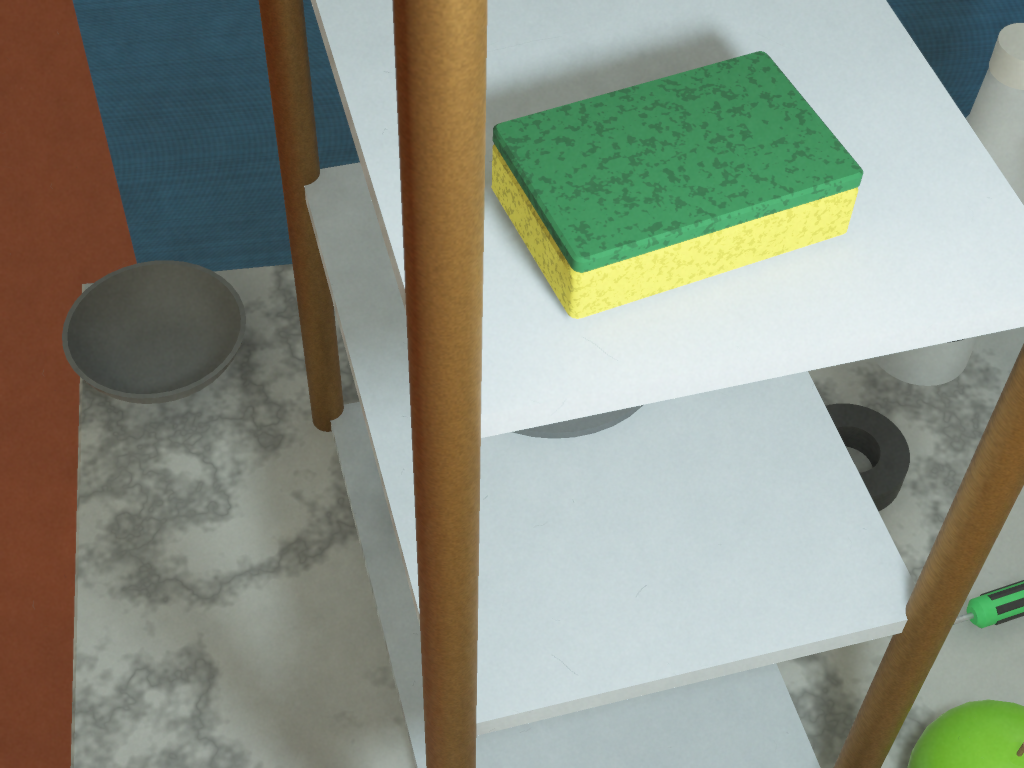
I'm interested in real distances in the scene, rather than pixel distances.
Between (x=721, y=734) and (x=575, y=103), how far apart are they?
0.41 m

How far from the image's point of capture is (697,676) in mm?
572

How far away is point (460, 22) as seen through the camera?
0.29 m

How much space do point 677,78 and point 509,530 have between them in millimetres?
216

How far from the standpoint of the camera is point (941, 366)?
2.921 ft

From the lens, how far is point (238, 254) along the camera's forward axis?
1327 mm

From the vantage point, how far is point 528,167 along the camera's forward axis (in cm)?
43.0

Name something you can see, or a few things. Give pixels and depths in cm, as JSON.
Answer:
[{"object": "sponge", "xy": [671, 182], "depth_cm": 42.7}]

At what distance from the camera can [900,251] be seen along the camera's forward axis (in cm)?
44.9

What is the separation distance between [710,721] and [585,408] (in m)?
0.38

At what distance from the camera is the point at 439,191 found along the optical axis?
326 millimetres

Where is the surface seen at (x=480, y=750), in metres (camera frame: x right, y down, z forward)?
(-0.015, 0.178, 0.742)

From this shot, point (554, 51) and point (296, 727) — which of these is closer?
point (554, 51)

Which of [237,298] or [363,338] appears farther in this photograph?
[237,298]

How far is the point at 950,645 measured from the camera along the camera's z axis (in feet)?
2.61

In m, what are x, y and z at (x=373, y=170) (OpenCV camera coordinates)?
(-0.042, -0.065, 0.465)

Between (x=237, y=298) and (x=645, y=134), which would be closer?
(x=645, y=134)

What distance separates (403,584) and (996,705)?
0.30 m
